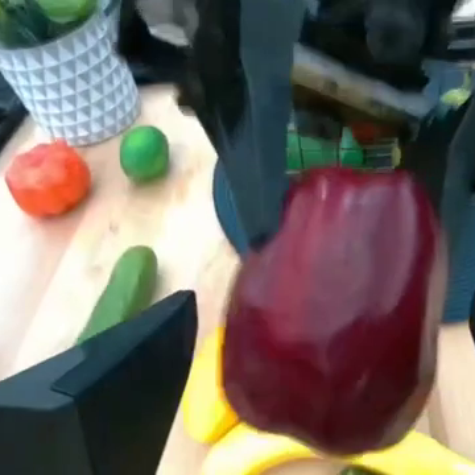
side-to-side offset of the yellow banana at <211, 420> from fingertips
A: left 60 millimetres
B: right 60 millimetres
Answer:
A
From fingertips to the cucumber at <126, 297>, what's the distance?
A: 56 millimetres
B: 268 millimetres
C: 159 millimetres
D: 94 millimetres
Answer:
B
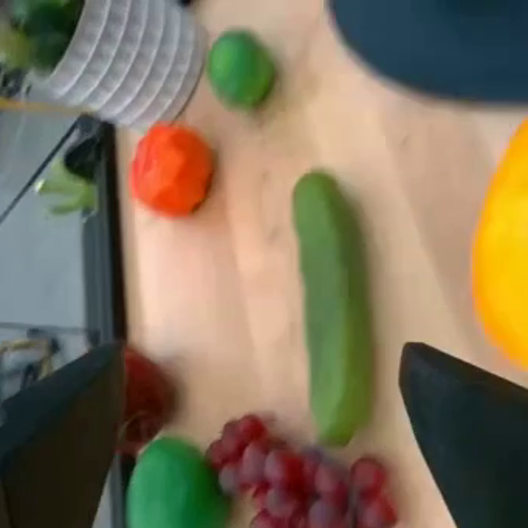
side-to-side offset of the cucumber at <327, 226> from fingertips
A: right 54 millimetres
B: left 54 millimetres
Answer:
A
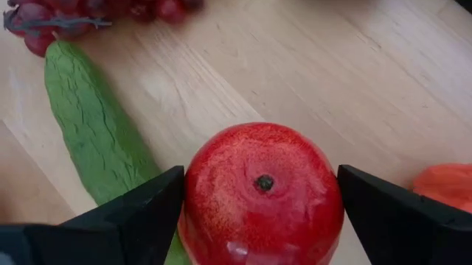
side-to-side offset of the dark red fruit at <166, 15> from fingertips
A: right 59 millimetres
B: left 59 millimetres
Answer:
B
